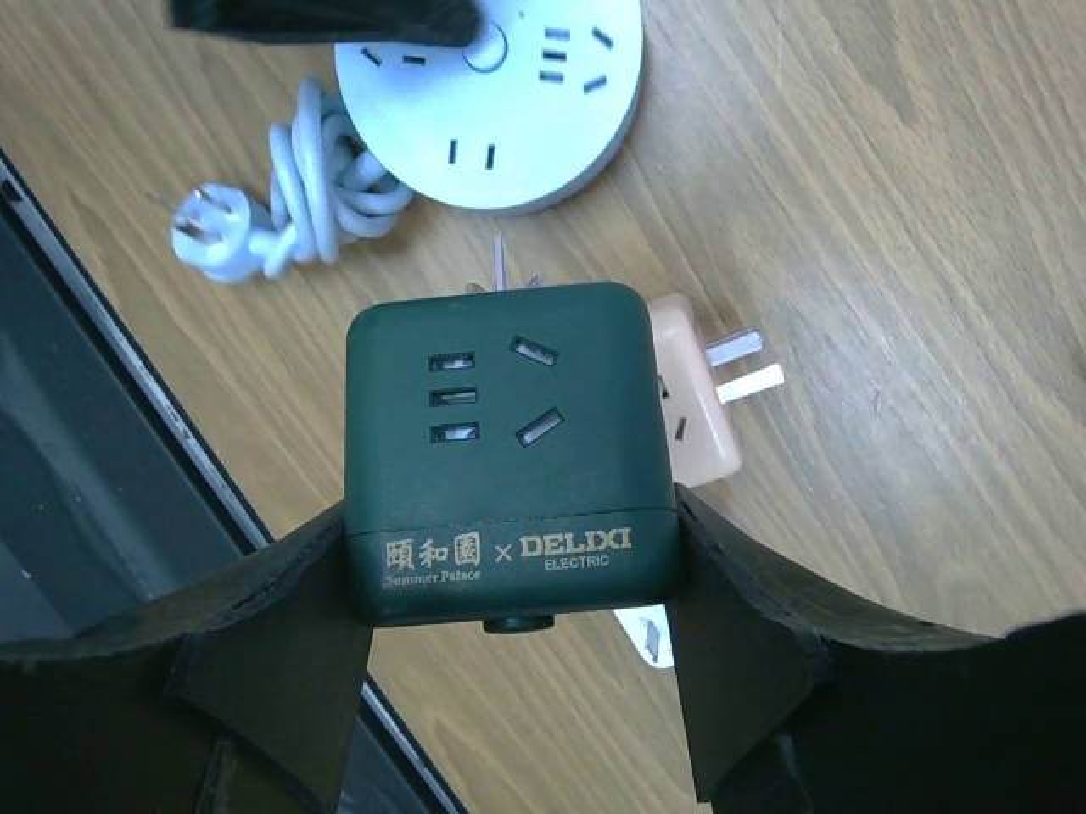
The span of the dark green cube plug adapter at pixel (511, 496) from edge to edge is 5.5 cm.
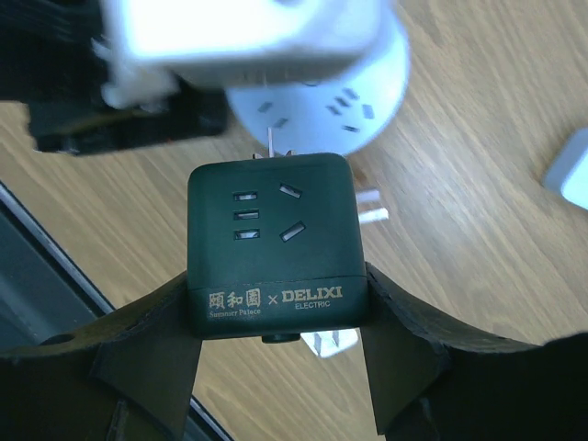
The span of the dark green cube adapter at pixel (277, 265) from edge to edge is 5.4 cm.
